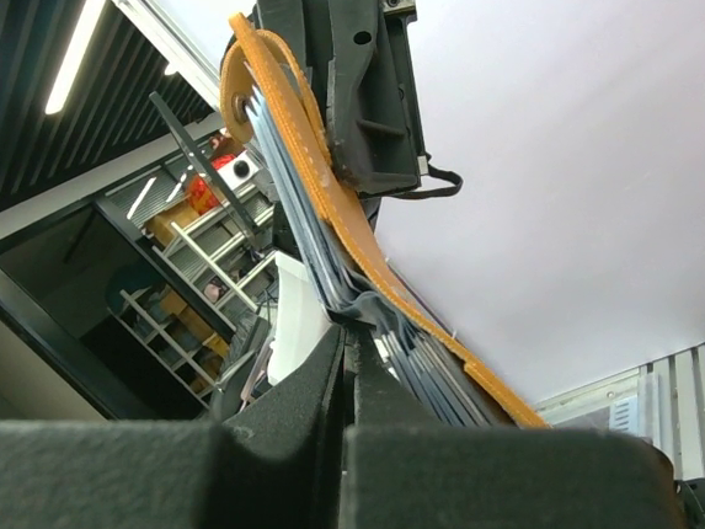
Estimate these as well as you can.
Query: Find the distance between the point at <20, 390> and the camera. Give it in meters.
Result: 4.034
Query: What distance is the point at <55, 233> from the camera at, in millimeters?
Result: 4315
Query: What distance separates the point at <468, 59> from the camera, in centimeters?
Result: 60.2
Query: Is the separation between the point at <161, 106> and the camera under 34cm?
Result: no
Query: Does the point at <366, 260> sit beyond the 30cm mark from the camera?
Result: no
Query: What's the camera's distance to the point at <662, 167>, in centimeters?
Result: 56.9
